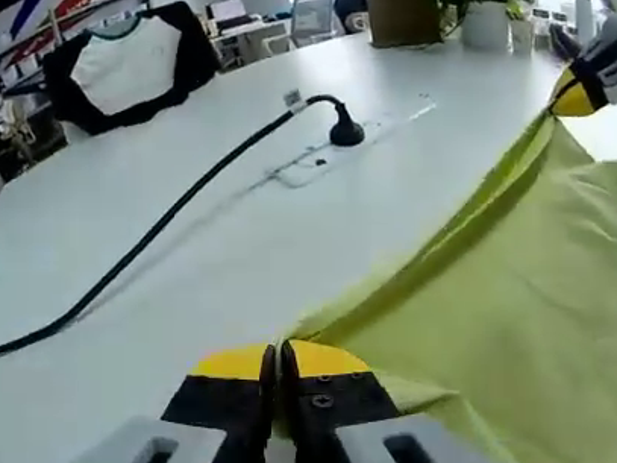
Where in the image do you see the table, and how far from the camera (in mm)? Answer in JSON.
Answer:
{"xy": [181, 280], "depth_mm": 209}

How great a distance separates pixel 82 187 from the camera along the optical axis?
36.6 centimetres

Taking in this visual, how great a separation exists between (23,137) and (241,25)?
2990 millimetres

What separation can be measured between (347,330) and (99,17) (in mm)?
4986

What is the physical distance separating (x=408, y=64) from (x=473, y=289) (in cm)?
54.3

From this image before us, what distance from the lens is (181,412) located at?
6.7cm

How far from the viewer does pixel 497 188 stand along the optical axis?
20.6 centimetres

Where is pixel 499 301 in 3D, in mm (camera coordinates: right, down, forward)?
(102, 39, 145)

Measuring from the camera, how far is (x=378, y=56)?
2.051 feet

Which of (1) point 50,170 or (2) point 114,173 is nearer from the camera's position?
(2) point 114,173

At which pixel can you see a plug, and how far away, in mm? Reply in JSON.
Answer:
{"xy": [346, 128], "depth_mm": 311}

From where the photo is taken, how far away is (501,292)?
149 millimetres

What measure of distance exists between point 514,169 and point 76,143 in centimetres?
80.4

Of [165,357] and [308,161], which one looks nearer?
[165,357]

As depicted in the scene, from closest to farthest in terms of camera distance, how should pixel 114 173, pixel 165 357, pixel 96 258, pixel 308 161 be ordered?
pixel 165 357, pixel 96 258, pixel 308 161, pixel 114 173

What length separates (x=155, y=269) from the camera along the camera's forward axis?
0.722 feet

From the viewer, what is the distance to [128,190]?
32.9cm

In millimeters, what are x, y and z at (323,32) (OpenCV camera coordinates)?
(159, -1686, 2337)

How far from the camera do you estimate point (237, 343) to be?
16.6 cm
